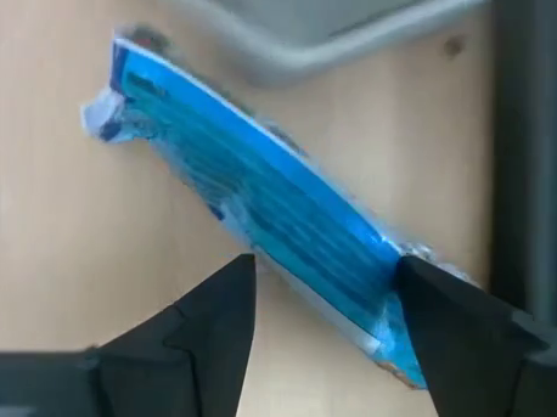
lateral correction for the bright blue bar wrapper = left
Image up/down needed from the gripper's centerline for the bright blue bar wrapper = up
